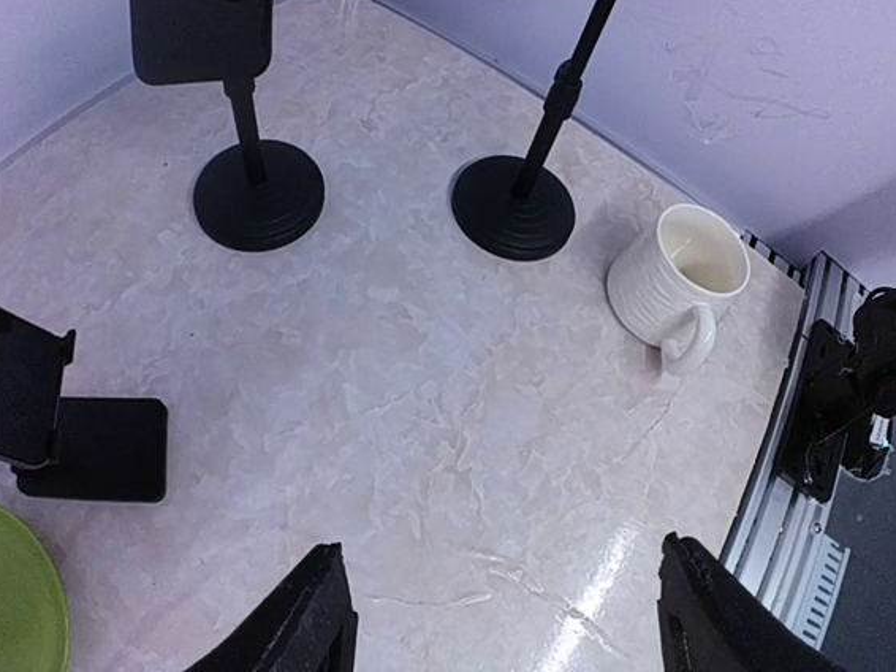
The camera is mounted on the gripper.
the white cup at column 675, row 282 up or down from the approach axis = Down
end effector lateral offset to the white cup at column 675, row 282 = Right 13.3 cm
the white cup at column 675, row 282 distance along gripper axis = 30.5 cm
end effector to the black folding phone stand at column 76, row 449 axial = 15.2 cm
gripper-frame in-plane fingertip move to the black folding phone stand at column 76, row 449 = Left 28.1 cm / down 13.3 cm
